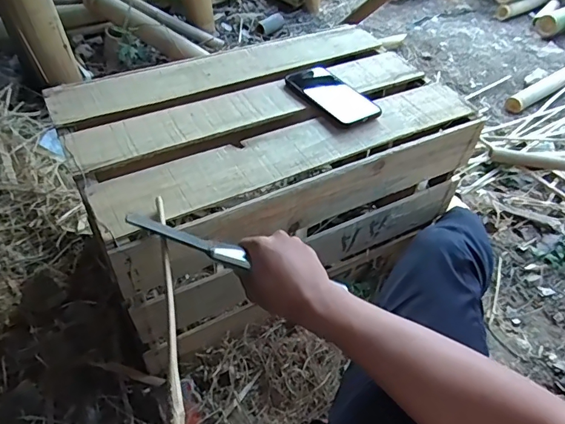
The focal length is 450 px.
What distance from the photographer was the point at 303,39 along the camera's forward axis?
84.9cm

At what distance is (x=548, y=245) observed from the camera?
3.209 ft

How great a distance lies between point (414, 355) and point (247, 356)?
15.77 inches

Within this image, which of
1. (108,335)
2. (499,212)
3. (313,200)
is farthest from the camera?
(499,212)

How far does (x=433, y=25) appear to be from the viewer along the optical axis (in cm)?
183.1

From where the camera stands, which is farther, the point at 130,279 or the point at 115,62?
the point at 115,62

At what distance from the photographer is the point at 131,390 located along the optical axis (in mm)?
726

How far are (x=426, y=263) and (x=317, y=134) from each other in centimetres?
24.3

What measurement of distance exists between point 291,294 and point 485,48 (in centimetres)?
162.5

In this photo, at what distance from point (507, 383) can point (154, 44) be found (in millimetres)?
1314

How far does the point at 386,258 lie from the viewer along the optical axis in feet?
2.842

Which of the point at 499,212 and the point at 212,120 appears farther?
the point at 499,212

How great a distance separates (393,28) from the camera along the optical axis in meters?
1.825

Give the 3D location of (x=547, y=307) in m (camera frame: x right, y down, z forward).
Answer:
(0.536, 0.193, 0.902)

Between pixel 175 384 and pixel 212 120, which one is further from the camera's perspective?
pixel 212 120

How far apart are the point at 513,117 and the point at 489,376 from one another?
1212mm

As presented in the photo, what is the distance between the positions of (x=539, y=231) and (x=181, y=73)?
32.82 inches

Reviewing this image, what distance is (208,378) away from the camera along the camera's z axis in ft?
2.347

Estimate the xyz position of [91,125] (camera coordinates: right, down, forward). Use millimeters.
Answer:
(-277, -126, 646)

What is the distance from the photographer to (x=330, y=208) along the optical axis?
64.2 cm

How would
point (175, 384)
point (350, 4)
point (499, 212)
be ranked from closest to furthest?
point (175, 384), point (499, 212), point (350, 4)

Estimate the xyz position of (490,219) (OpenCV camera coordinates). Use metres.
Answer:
(0.471, 0.017, 1.010)

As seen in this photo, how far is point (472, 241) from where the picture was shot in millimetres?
591
